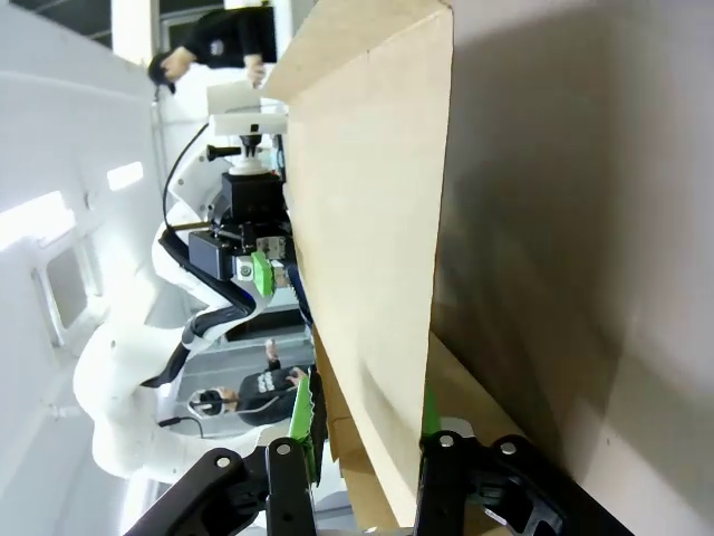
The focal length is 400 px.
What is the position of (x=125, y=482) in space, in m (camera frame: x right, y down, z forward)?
(-1.905, 1.674, 2.649)

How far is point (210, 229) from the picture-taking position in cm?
37.5

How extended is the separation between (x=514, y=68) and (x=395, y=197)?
0.106 m

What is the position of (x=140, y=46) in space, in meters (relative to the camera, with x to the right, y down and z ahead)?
(-3.051, -3.262, 4.446)

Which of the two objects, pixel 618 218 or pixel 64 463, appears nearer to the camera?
pixel 618 218

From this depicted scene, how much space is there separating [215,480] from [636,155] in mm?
166

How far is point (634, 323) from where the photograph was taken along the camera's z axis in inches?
4.80

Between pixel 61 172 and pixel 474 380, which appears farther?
pixel 61 172

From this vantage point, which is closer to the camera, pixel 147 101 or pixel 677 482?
pixel 677 482

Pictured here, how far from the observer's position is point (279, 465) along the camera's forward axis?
0.103m

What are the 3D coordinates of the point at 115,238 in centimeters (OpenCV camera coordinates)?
(-237.5, -39.8, 348.2)

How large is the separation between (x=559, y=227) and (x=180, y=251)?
1.104 feet

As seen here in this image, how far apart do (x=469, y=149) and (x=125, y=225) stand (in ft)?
14.371

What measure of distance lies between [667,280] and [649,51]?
74mm

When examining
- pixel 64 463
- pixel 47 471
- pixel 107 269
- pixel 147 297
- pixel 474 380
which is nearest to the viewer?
pixel 474 380

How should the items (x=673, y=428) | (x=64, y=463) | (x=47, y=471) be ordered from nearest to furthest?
(x=673, y=428), (x=47, y=471), (x=64, y=463)

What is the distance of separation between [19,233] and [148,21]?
13.909 ft

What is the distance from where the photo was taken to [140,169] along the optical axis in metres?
4.330

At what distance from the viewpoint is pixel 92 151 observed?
2.994 metres

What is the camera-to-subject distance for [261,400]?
252.5 centimetres

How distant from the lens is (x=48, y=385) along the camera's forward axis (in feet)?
6.464

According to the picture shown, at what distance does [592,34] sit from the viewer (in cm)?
11.0

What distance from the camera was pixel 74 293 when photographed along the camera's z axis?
8.161ft
